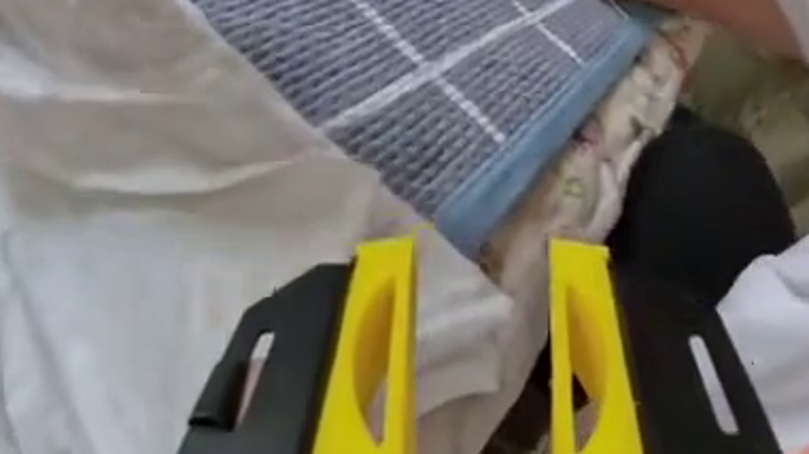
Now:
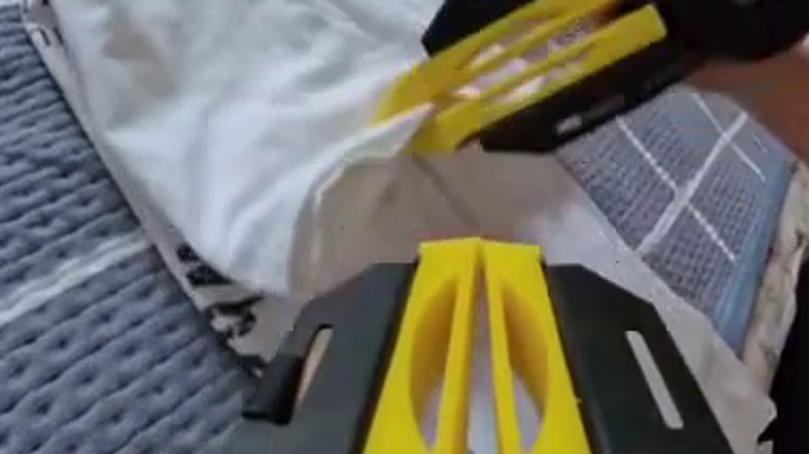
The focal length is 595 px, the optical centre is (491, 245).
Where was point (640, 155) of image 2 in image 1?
[371, 26]
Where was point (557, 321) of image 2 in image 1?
moved
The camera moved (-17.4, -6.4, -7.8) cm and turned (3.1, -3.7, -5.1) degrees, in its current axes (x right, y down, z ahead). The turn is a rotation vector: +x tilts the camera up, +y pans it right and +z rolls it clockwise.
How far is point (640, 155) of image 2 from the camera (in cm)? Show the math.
In image 1: (371, 26)
Lens distortion: too large to triangulate
Depth by eye ≈ 49.3 cm
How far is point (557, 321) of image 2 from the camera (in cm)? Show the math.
In image 1: it moved, so can't triangulate
Depth by eye ≈ 10.1 cm
